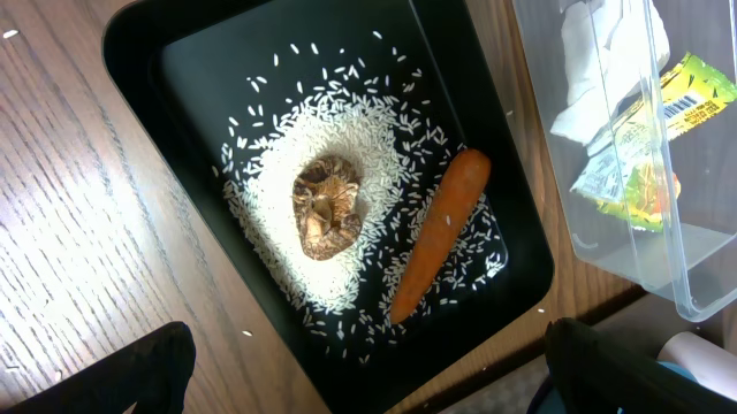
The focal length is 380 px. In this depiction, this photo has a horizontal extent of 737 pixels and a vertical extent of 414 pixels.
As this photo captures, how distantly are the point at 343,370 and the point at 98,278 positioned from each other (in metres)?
0.172

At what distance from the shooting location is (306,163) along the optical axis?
0.788ft

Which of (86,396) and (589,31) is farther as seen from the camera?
(589,31)

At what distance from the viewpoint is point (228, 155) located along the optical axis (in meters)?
0.226

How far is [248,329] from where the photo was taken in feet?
0.828

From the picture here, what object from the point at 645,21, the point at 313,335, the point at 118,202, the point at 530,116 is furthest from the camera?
the point at 530,116

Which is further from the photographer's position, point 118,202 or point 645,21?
point 118,202

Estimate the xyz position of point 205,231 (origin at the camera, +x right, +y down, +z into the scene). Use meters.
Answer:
(-0.103, 0.015, 0.232)

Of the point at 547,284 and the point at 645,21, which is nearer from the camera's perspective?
the point at 645,21

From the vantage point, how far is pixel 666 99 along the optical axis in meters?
0.271

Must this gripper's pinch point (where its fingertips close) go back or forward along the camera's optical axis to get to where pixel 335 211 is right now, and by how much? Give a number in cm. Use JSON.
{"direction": "forward", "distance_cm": 13.8}

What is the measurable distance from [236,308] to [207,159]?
9.9 centimetres

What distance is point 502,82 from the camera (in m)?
0.278

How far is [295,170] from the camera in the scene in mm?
239

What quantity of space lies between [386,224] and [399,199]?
0.066 feet

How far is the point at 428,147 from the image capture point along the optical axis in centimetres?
26.7

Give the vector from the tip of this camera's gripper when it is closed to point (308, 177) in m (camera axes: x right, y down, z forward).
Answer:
(-0.037, -0.052, 0.128)

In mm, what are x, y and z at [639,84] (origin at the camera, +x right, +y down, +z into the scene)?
(152, -70, 210)

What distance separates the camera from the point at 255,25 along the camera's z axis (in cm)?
21.8

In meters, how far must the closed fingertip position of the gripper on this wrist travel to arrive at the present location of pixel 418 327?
0.210

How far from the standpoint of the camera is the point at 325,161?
0.746 feet

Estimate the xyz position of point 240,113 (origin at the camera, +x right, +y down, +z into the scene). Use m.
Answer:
(-0.078, -0.057, 0.224)

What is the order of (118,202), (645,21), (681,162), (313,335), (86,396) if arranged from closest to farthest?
1. (86,396)
2. (645,21)
3. (118,202)
4. (313,335)
5. (681,162)

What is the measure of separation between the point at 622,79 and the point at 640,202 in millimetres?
82

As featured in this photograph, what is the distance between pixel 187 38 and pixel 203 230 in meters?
0.112

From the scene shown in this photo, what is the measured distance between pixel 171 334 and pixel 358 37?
209 millimetres

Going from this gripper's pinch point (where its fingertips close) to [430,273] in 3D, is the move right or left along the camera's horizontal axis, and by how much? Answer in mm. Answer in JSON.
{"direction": "right", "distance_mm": 42}
